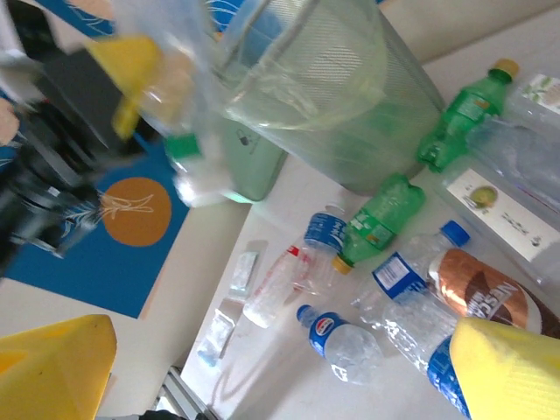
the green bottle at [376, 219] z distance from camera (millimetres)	458
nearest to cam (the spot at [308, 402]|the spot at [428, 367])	spot at [428, 367]
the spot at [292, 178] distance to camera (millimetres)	796
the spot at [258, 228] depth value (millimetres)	811
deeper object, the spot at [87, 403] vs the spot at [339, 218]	spot at [339, 218]
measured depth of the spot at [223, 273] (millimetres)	842
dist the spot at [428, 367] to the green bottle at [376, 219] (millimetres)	196
